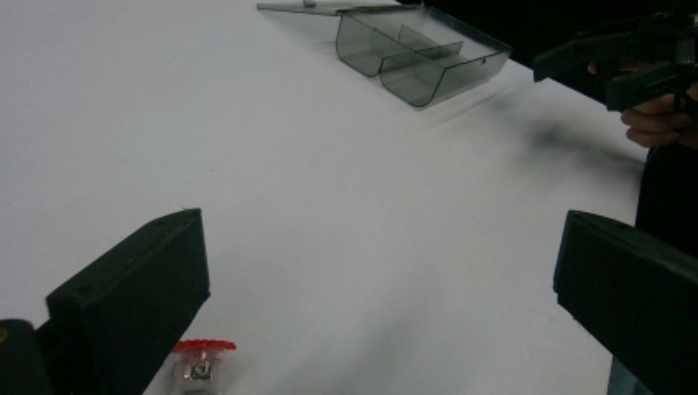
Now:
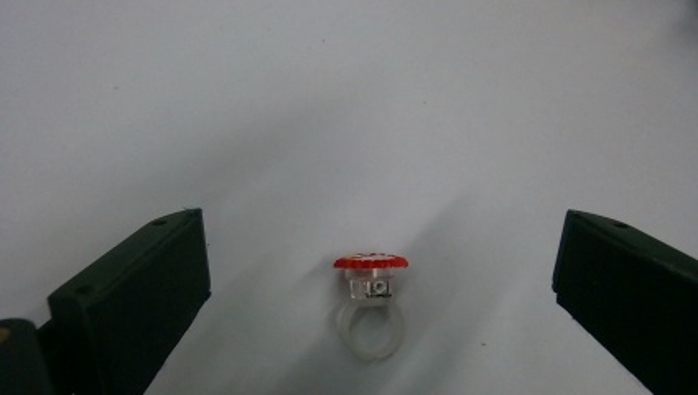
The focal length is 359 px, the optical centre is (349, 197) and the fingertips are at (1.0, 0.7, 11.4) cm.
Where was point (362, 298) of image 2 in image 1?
[186, 382]
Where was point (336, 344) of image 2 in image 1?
out of view
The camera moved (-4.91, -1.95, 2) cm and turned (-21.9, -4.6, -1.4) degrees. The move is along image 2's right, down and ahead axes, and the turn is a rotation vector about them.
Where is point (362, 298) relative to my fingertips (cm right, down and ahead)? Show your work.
Same point in image 1: (186, 382)
Lens distortion: small
With the camera's turn undone = (186, 382) rotated by (21.9, 4.6, 1.4) degrees = (232, 225)
Parallax in x = 232 - 362 = -130 px
Pixels from centre = 232 - 349 = -117 px
Depth = (focal length * move right - pixels from centre * move ahead) / parallax = (359 * (-4.91) - (-117) * 2) / (-130) = (-1762.69 - (-234)) / (-130) = -1528.69 / (-130) = 11.8 cm
Right of the camera = (x - centre x) * depth / focal length = (362 - 349) * 11.8 / 359 = 0.4 cm
Down from the camera = (y - centre y) * depth / focal length = (298 - 197) * 11.8 / 359 = 3.3 cm
Offset = (right, down, depth) - fingertips = (0.4, 3.3, 11.8) - (1.0, 0.7, 11.4) = (-0.6, 2.6, 0.4) cm
Is that point where the fingertips would close? no
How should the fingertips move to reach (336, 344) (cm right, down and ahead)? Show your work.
Same point in image 1: out of view, so can't triangulate
Depth by eye ~ 12.2 cm
Right of the camera = (x - centre x) * depth / focal length = (336 - 349) * 12.2 / 359 = -0.4 cm
Down from the camera = (y - centre y) * depth / focal length = (344 - 197) * 12.2 / 359 = 5.0 cm
Offset = (right, down, depth) - fingertips = (-0.4, 5.0, 12.2) - (1.0, 0.7, 11.4) = (-1.4, 4.3, 0.8) cm
Is that point where the fingertips would close? no
